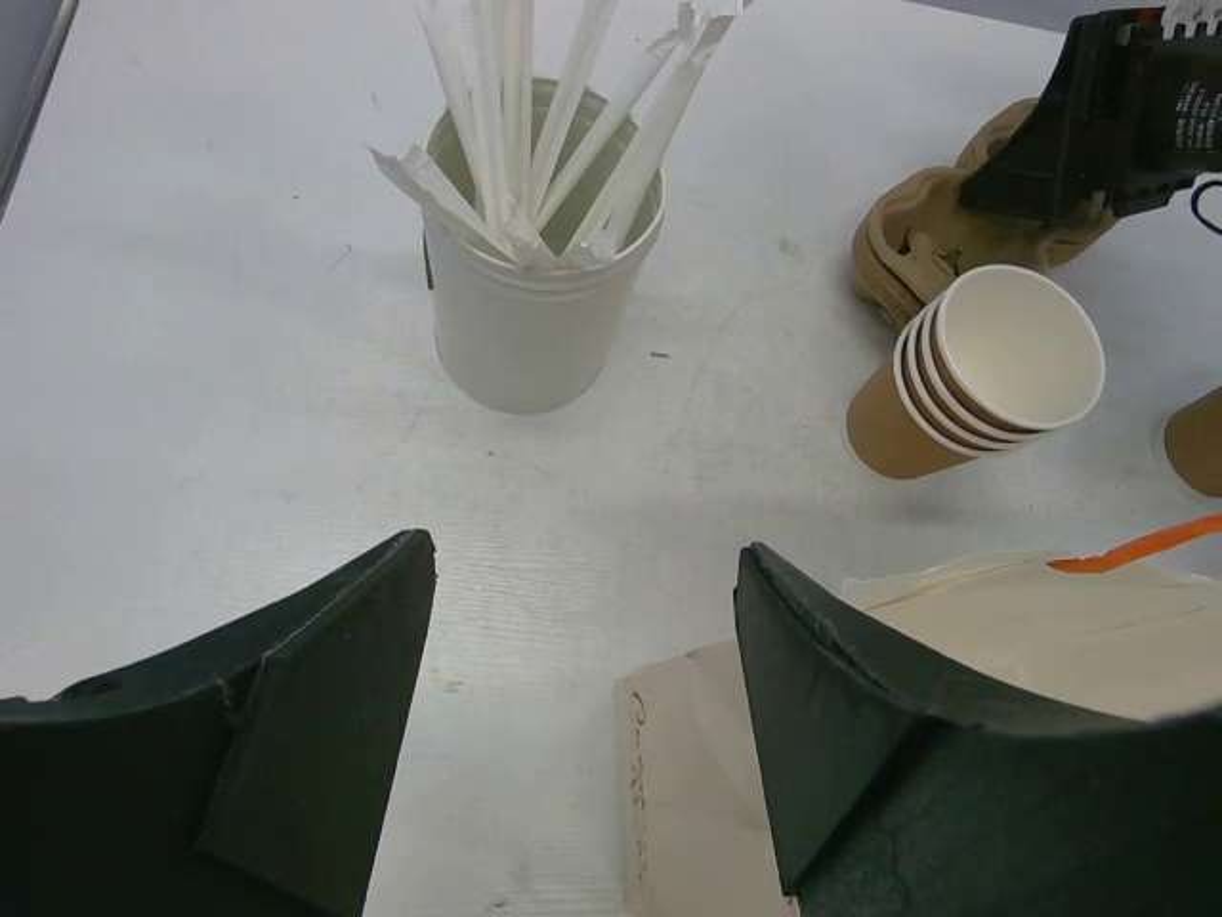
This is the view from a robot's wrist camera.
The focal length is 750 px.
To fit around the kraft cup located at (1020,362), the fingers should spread 8.7 centimeters.
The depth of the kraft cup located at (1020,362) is 37.8 centimeters.
